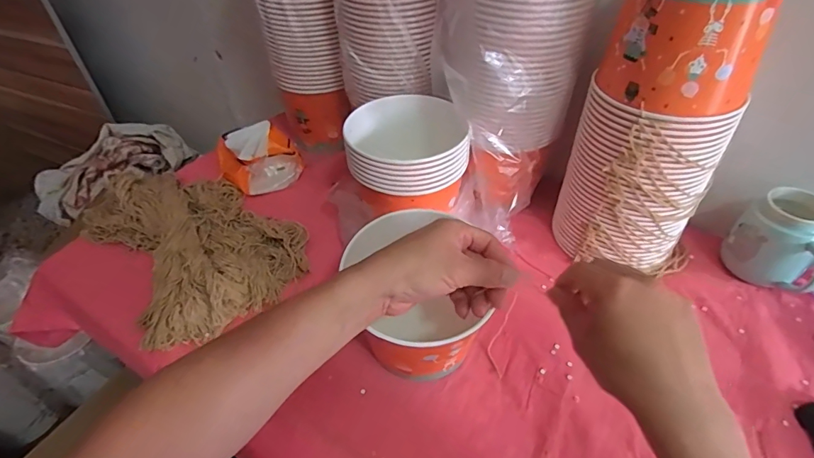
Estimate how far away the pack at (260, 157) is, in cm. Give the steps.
Opposite edges: (221, 172), (296, 147)
Actual size ≈ 13.8 cm
Apparent size = sqrt((296 - 221)^2 + (172 - 147)^2) = 79 px
Focal length ≈ 440 px
Depth = focal length * actual size / apparent size = 440 * 13.8 / 79 = 76.9 cm
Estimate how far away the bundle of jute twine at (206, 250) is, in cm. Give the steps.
Opposite edges: (81, 231), (307, 233)
Actual size ≈ 33.3 cm
Apparent size = sqrt((307 - 81)^2 + (233 - 231)^2) = 226 px
Depth = focal length * actual size / apparent size = 440 * 33.3 / 226 = 64.8 cm
